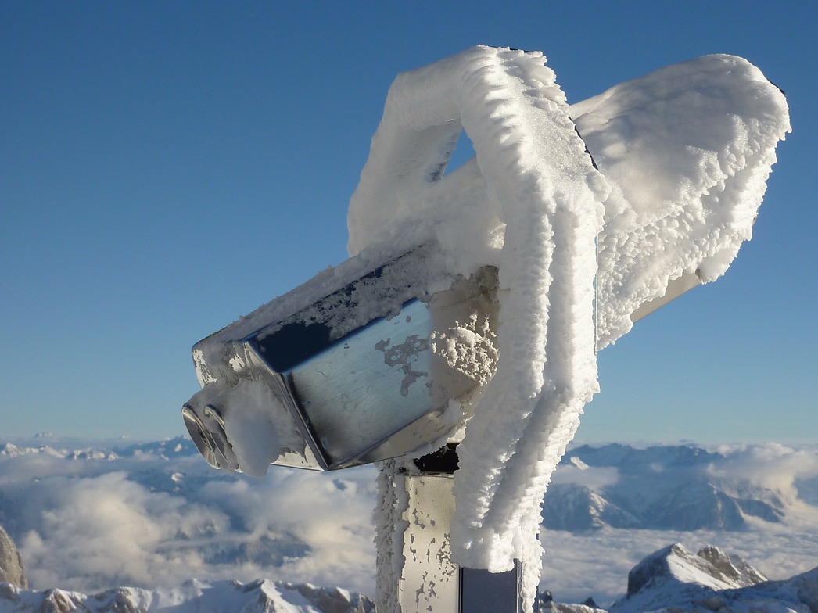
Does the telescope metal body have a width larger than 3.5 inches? yes
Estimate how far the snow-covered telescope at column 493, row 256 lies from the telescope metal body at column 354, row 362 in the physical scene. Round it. 6 inches
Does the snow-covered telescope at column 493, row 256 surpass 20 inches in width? no
